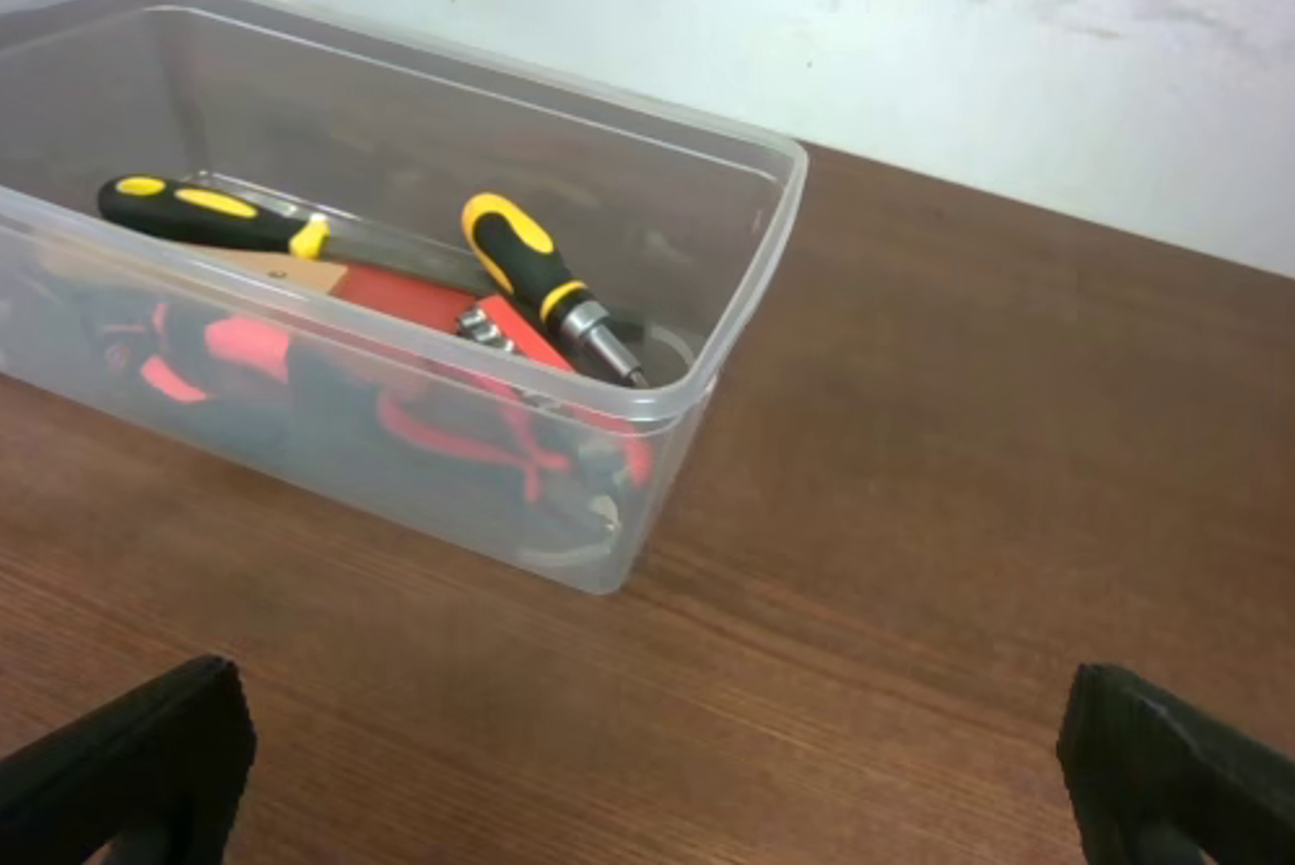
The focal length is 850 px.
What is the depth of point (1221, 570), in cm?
33.6
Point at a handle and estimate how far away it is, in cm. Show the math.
Pixel: (175, 211)
Edge pixels: (99, 193), (322, 243)
Apparent size = √((322 − 99)² + (243 − 193)²) = 229 px
True size ≈ 9.9 cm
Depth = focal length × true size / apparent size = 850 × 9.9 / 229 = 36.7 cm
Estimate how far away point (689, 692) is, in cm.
26.0
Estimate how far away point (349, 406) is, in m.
0.250
